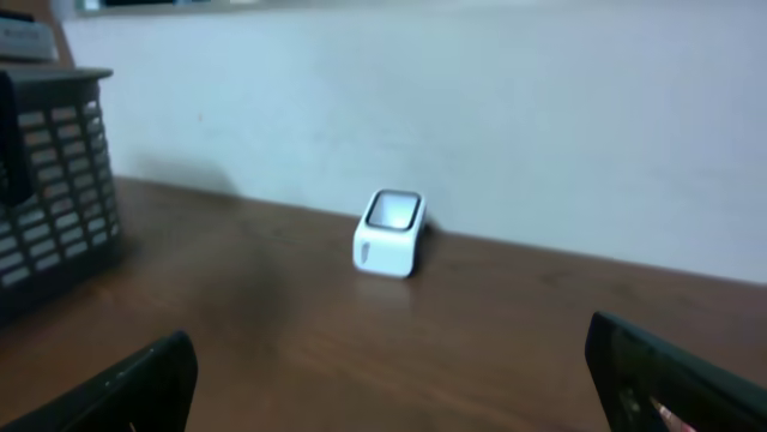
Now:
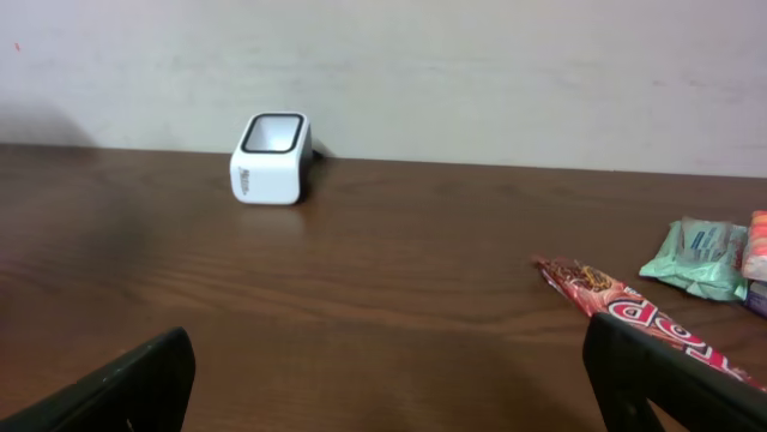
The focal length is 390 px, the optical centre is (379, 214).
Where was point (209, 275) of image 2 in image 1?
[332, 339]
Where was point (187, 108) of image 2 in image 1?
[318, 173]
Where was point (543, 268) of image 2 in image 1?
hidden
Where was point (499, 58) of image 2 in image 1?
[618, 157]
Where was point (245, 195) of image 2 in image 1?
[363, 263]
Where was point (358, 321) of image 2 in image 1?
[463, 412]
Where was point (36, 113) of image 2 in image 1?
[202, 165]
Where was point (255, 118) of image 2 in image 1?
[378, 193]
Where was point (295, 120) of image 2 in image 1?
[413, 199]
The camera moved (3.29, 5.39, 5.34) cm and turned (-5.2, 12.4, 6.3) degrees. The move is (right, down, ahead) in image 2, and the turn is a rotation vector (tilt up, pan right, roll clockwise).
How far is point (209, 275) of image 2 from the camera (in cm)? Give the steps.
Match in image 1: (332, 339)
Lens distortion: small
Corrected for the turn = (332, 339) rotated by (5.2, -12.4, -6.3) degrees = (258, 315)
Shift in x = 258 - 209 = 49 px
Pixels from centre = 258 - 379 = -121 px
Depth = (focal length * move right - pixels from centre * move ahead) / shift = (390 * 3.29 - (-121) * 5.34) / 49 = (1283.1 - (-646.14)) / 49 = 1929.24 / 49 = 39.4 cm
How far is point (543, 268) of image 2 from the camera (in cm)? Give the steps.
Match in image 1: hidden, so can't triangulate
Depth by eye ≈ 37.8 cm
